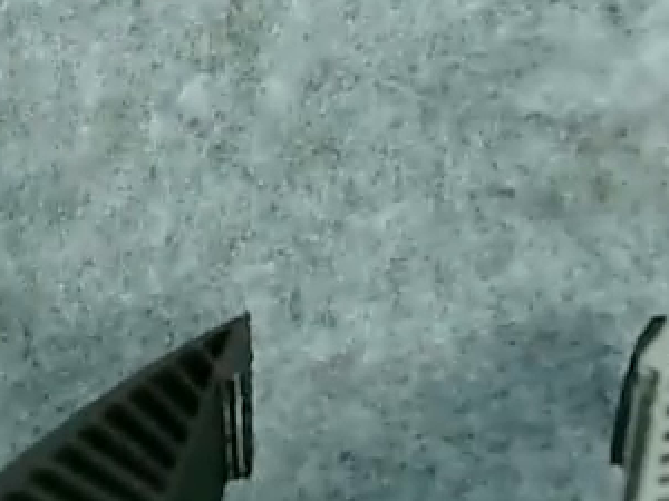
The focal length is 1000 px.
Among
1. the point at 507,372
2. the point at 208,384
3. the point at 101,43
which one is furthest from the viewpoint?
the point at 101,43

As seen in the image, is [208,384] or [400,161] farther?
[400,161]

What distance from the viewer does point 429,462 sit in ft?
0.45

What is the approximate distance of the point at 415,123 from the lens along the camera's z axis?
14.1 centimetres

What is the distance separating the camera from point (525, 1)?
0.14 metres

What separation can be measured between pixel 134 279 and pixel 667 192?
77 millimetres

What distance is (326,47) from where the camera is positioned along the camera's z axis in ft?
0.48

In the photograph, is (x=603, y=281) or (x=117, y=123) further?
(x=117, y=123)

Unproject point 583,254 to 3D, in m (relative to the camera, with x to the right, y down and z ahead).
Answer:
(0.033, 0.001, 0.134)

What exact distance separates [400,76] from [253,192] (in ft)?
0.09

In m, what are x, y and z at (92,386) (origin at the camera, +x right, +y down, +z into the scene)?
(-0.037, 0.021, 0.154)

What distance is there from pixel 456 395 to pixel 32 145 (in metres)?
0.08

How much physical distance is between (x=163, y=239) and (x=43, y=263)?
2.1cm

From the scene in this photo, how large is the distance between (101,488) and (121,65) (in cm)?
7.8

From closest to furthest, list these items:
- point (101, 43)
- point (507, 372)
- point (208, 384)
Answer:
point (208, 384)
point (507, 372)
point (101, 43)

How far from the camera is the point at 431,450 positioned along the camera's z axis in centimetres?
13.8

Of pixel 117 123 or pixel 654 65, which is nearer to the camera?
pixel 654 65

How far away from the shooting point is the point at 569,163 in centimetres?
13.5

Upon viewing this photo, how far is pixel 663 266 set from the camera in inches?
5.15

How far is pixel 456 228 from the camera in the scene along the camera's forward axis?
13.9 cm

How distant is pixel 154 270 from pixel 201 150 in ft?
0.06

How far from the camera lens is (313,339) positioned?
144 mm

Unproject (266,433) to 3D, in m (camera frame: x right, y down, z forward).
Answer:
(-0.010, 0.026, 0.145)
